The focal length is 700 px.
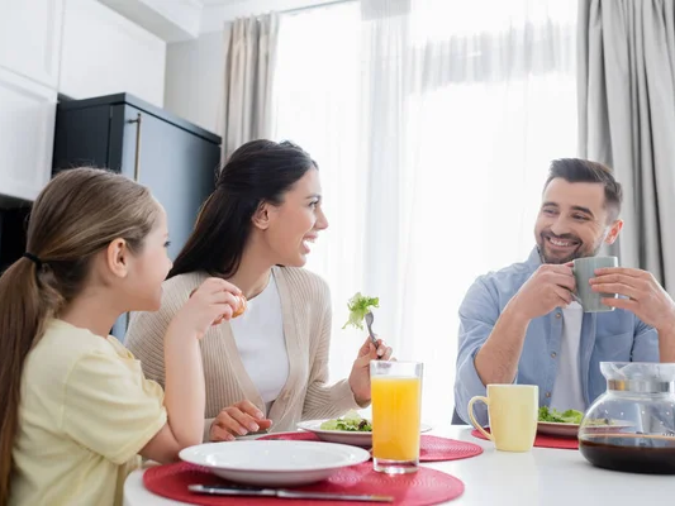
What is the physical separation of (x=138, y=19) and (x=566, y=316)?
2953mm

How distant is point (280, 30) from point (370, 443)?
3118mm

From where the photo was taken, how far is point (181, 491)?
747 millimetres

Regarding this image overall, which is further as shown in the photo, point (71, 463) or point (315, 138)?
point (315, 138)

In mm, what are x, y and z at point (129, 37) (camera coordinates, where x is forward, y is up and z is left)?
(3496, 1086, 1045)

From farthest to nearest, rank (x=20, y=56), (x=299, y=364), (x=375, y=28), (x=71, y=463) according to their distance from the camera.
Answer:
1. (x=375, y=28)
2. (x=20, y=56)
3. (x=299, y=364)
4. (x=71, y=463)

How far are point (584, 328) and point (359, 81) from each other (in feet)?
7.00

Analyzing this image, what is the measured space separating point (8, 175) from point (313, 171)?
1690 mm

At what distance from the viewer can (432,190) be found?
336 centimetres

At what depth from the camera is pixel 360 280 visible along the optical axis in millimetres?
3438

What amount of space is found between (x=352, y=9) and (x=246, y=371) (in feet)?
8.58

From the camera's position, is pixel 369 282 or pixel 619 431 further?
pixel 369 282

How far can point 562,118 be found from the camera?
318cm

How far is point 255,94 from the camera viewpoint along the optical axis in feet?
12.5

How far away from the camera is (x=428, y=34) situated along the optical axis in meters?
3.46

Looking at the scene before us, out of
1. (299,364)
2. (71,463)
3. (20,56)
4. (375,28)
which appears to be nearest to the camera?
(71,463)

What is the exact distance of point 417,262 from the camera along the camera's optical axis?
331 cm

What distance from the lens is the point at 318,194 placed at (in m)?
1.82

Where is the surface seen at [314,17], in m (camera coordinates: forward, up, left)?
(3.77, 1.28, 0.12)

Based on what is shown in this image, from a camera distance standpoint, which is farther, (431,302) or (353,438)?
(431,302)

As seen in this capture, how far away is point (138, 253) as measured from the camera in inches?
45.6

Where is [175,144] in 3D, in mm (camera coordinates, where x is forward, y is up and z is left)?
(3449, 537, 804)

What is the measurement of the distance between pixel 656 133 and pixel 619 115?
0.53 ft
